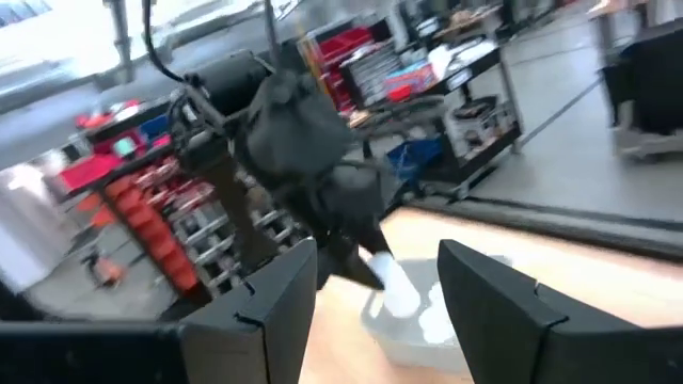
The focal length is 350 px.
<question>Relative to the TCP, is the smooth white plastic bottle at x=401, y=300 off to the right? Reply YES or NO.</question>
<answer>YES</answer>
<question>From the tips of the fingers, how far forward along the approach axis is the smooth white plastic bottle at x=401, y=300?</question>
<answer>Close to 11.2 in.</answer>
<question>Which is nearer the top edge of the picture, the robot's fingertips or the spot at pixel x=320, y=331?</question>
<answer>The robot's fingertips are closer to the top edge than the spot at pixel x=320, y=331.</answer>
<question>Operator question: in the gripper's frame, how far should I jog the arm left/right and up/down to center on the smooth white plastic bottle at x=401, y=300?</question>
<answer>Go 2.7 in right and 9.4 in down.</answer>
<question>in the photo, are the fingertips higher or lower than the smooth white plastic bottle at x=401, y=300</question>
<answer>The fingertips are higher in the photo.</answer>
